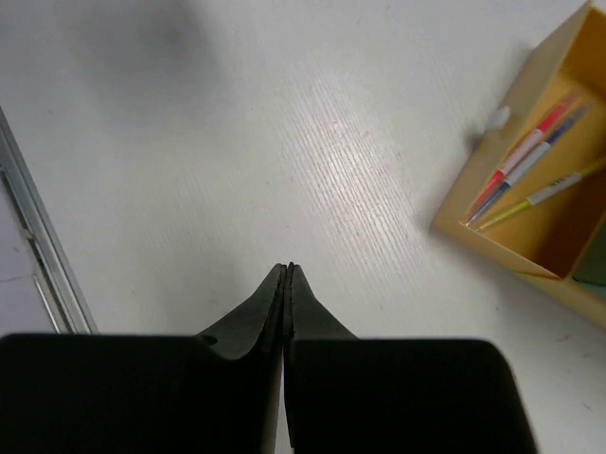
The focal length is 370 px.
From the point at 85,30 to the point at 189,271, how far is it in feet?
0.745

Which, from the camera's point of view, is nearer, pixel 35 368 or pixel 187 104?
pixel 35 368

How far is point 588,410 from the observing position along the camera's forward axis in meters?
0.323

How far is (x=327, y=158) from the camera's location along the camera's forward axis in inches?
12.60

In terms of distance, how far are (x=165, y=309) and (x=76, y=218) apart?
11.0 cm

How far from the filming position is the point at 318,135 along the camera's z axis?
320 millimetres

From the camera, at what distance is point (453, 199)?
0.302 metres

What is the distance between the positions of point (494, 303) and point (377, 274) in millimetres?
107

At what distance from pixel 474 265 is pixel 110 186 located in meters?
0.323

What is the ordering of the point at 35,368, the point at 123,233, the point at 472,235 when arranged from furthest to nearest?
the point at 123,233
the point at 472,235
the point at 35,368

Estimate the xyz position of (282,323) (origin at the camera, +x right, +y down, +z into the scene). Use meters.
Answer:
(-0.005, 0.022, 0.091)

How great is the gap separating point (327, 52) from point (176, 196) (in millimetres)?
180

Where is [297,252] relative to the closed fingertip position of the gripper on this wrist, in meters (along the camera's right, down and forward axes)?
(0.002, 0.000, 0.169)

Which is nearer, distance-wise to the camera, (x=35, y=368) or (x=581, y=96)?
(x=35, y=368)

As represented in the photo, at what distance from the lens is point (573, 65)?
0.313 metres

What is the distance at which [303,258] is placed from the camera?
12.55 inches

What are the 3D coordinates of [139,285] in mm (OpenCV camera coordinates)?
(-140, 45, 316)

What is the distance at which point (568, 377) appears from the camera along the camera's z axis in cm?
32.3

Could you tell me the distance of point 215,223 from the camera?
317 mm

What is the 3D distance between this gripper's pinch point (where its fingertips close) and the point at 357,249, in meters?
0.179

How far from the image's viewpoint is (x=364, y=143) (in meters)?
0.321

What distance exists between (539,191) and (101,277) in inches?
15.15

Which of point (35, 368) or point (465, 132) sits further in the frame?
point (465, 132)

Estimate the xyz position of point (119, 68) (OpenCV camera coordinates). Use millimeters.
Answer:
(-158, -142, 317)

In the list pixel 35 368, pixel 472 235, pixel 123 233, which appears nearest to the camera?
pixel 35 368

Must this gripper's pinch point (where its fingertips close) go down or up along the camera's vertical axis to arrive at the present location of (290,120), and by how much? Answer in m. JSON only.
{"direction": "up", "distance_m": 0.113}

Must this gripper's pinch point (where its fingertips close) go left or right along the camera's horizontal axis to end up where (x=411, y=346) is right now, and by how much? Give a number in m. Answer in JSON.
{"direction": "right", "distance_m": 0.016}
